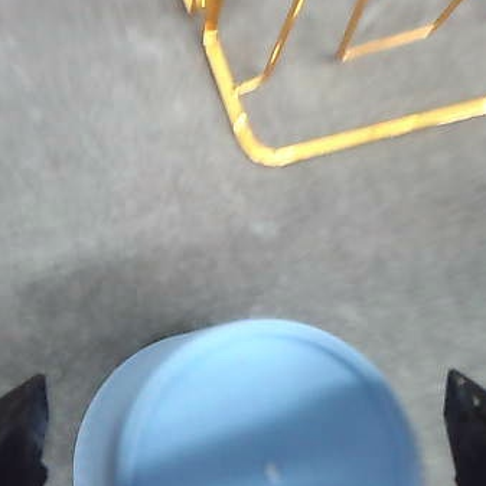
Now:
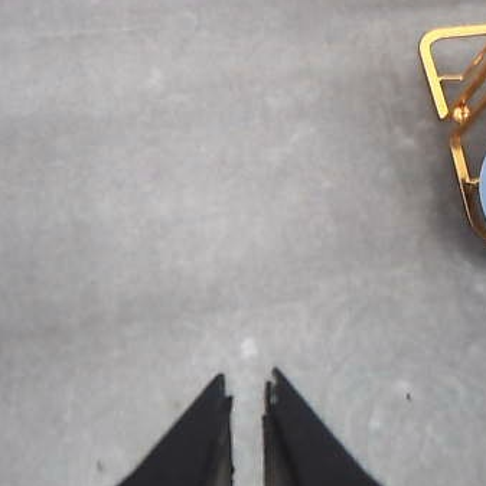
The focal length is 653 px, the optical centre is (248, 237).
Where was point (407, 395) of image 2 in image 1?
hidden
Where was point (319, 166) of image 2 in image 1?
[25, 90]
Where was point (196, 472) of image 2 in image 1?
on the gripper
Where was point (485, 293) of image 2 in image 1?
[266, 233]
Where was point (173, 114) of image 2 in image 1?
out of view
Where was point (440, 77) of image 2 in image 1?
out of view
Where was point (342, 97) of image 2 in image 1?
out of view
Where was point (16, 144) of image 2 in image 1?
out of view
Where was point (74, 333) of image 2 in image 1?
out of view
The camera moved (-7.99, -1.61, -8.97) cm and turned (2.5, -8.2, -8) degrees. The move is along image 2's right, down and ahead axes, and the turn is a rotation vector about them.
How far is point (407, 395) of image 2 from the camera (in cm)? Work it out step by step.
In image 1: hidden, so can't triangulate
Depth ≈ 31.9 cm
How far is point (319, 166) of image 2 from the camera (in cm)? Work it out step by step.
In image 1: (25, 90)
Lens distortion: small
With the camera's turn undone = (25, 90) rotated by (-2.5, 8.2, 8) degrees = (146, 102)
Disparity in x = 146 - 319 = -173 px
Pixels from centre = 146 - 248 = -102 px
Depth = (focal length * move right - pixels from centre * move ahead) / disparity = (653 * (-7.99) - (-102) * (-8.97)) / (-173) = (-5217.47 - 914.94) / (-173) = -6132.41 / (-173) = 35.4 cm
